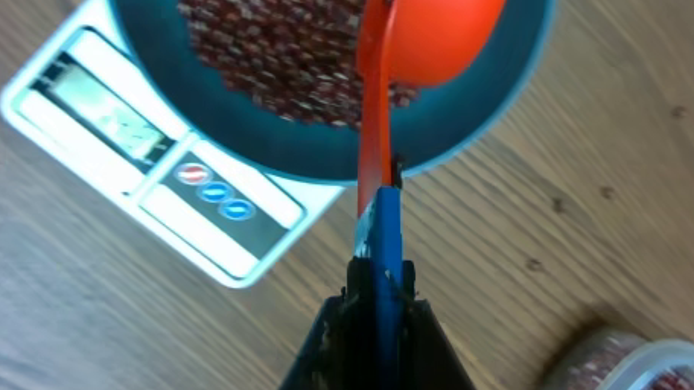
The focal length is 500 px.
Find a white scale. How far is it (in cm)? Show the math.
Location: (230, 214)
Opposite edges: (42, 46), (287, 247)
Size in the image = √((287 - 42)² + (247 - 46)²) = 317 px
Real size ≈ 15.3 cm
Distance = focal length · real size / size in the image = 500 · 15.3 / 317 = 24.1 cm
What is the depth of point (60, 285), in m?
0.260
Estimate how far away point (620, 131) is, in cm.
33.2
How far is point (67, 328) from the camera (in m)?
0.263
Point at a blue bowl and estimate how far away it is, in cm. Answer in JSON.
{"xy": [308, 153], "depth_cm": 20.4}
